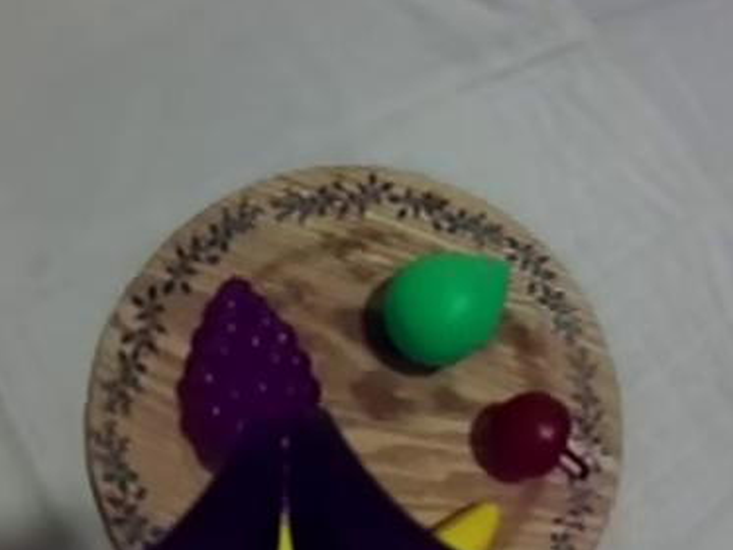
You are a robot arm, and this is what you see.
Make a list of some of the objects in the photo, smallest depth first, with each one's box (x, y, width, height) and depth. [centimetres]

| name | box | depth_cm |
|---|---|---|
| red toy cherry | [472, 391, 116, 92] | 40.9 |
| green toy lime | [383, 253, 126, 114] | 41.2 |
| purple grape bunch | [177, 277, 143, 192] | 43.7 |

